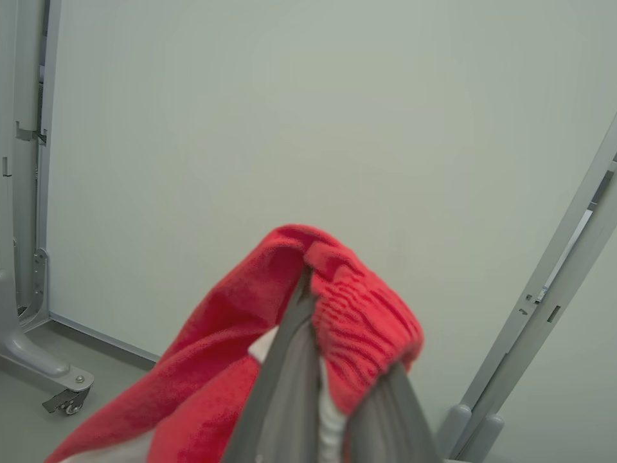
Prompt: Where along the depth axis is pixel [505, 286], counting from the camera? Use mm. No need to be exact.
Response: 555

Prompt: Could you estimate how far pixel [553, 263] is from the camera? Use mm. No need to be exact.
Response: 533

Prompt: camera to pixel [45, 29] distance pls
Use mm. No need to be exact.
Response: 565

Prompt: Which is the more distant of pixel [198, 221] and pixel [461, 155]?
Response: pixel [198, 221]

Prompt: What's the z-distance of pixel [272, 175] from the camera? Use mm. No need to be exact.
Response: 577

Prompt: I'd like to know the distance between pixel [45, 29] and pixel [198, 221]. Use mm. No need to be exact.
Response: 445

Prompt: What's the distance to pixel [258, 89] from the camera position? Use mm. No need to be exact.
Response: 533

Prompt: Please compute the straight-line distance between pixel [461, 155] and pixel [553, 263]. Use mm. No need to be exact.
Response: 259

